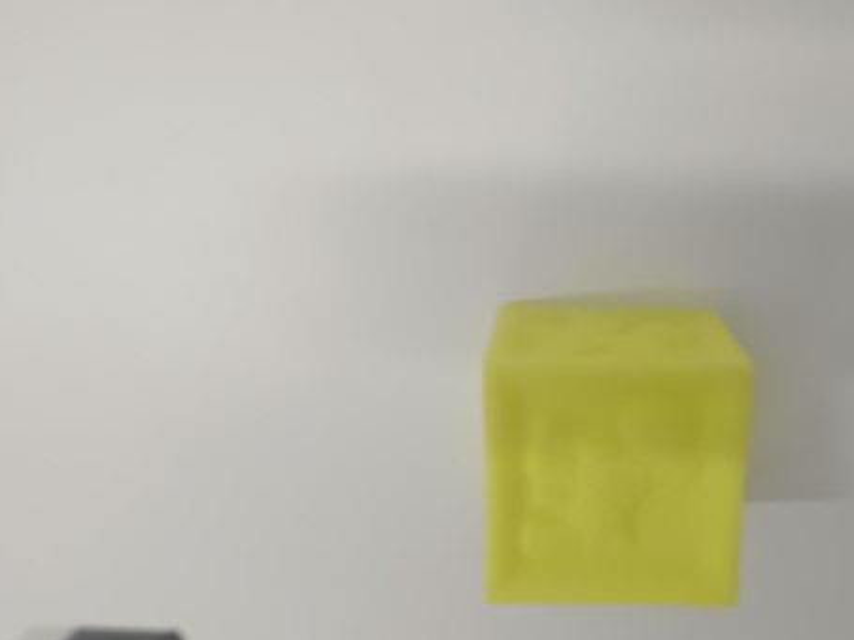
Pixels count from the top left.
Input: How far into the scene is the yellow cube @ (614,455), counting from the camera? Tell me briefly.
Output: The yellow cube @ (614,455) sits 19.5 cm from the camera.
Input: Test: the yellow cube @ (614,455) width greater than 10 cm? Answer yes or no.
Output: no
